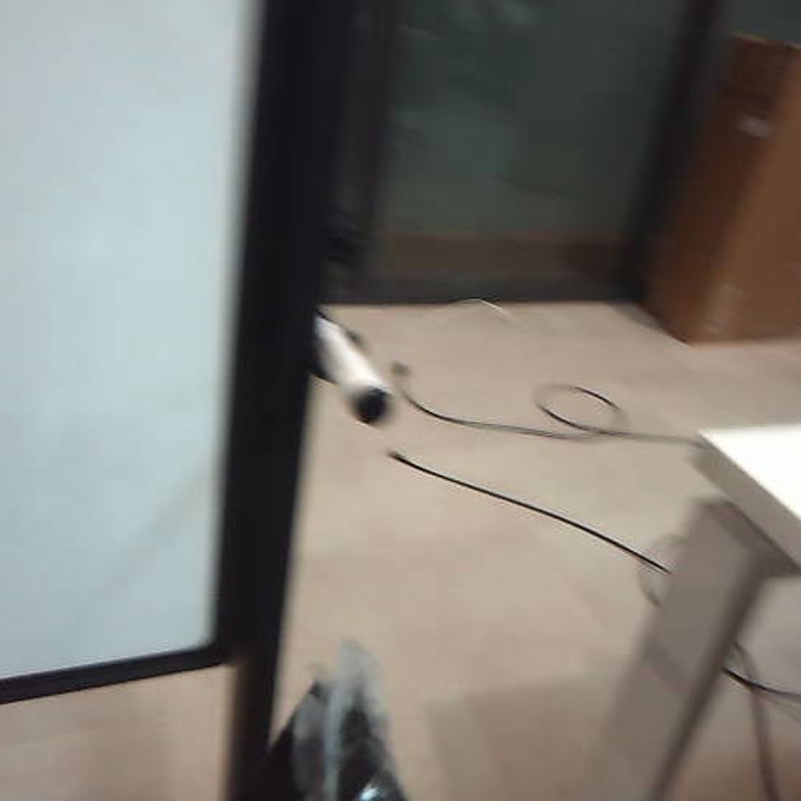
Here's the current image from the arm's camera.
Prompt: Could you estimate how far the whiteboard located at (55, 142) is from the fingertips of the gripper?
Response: 22.8 centimeters

